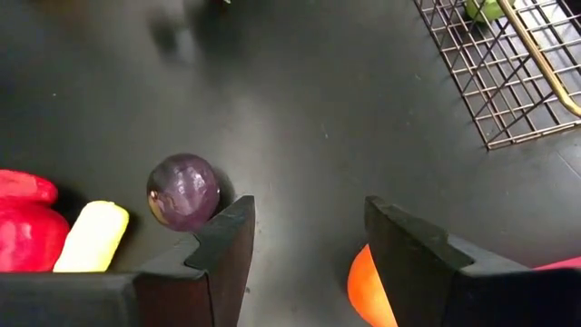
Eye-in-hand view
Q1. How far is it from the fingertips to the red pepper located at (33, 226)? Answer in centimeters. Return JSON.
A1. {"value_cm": 26.0}

